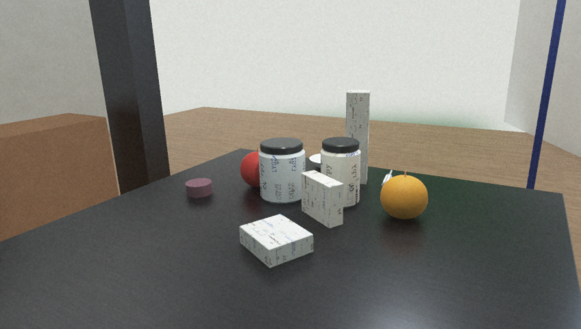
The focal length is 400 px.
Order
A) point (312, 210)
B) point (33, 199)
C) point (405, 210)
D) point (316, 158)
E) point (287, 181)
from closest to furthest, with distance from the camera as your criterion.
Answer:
point (405, 210)
point (312, 210)
point (287, 181)
point (316, 158)
point (33, 199)

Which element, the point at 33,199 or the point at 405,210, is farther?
the point at 33,199

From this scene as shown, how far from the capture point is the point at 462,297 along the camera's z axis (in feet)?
1.546

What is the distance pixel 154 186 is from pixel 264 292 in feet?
1.539

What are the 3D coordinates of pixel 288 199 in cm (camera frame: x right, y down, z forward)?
(-0.3, 6.7, 74.5)

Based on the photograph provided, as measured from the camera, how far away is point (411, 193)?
0.640 m

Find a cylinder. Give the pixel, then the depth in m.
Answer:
[199, 187], 0.790 m

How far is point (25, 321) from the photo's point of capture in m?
0.449

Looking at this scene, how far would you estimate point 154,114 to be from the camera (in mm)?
1988

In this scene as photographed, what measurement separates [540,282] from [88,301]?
560 mm

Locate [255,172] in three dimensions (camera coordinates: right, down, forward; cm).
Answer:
(-7.2, 1.6, 80.5)

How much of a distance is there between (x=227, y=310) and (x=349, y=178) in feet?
1.105

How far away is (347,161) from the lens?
2.278ft

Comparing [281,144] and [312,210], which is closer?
[312,210]

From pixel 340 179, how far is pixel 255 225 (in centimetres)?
18.7

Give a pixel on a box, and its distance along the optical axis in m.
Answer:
(276, 240), 0.557 m

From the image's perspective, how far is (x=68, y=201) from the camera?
1.769 meters

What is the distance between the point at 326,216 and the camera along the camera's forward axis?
2.138ft

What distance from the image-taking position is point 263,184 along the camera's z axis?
75.4 cm

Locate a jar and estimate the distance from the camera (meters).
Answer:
[281, 169], 0.726 meters
